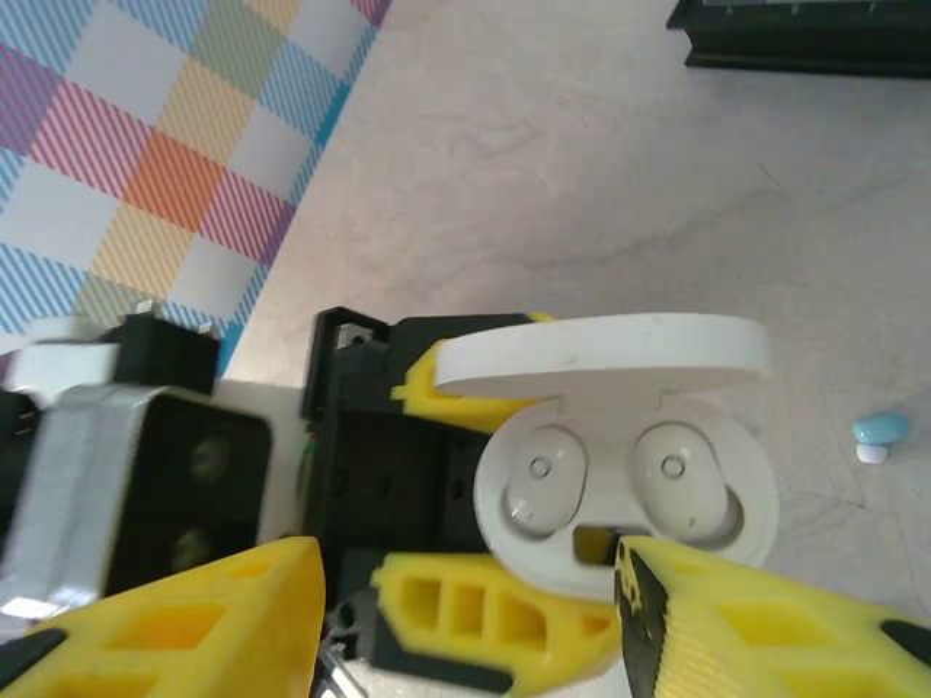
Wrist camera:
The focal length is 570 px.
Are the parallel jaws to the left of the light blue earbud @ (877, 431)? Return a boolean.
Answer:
True
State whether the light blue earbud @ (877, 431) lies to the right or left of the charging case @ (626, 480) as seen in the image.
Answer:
Right.
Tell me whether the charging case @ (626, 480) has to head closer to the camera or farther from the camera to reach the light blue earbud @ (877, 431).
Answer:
Farther.
